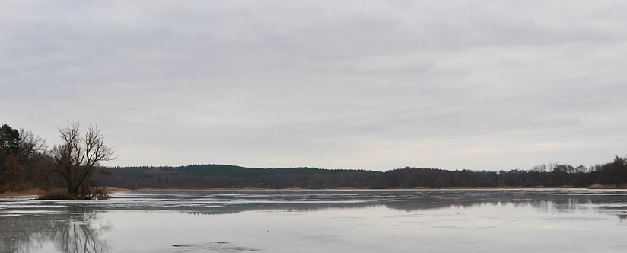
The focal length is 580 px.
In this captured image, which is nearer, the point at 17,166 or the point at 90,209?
the point at 90,209

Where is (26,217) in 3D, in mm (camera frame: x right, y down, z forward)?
(-10082, 3194, 20462)

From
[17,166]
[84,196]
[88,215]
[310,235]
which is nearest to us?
[310,235]

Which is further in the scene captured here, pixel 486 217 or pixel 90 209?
pixel 90 209

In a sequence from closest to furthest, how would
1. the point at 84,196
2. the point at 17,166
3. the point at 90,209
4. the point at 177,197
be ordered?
1. the point at 90,209
2. the point at 84,196
3. the point at 177,197
4. the point at 17,166

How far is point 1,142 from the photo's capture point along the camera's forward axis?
6951 centimetres

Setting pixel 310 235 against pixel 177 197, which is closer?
pixel 310 235

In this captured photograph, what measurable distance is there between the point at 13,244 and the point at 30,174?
63.4m

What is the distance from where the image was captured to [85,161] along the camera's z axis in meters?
46.6

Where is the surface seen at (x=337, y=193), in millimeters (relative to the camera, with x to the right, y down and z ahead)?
(2796, 7822, 66996)

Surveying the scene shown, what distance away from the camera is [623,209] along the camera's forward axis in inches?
924

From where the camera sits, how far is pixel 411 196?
47028 mm

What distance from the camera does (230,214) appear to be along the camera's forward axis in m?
22.4

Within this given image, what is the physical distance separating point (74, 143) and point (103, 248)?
3828 cm

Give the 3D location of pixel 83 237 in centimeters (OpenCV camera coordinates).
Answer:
(-539, 259, 1362)

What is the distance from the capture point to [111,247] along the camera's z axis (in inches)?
462

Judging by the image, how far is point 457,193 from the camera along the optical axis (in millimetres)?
64559

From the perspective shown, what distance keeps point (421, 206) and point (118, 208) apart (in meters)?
14.6

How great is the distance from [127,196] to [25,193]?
46.7 feet

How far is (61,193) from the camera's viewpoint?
42.6 metres

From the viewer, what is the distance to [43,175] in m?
65.9

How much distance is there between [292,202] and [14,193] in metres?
39.1

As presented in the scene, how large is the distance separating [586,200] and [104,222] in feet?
92.2
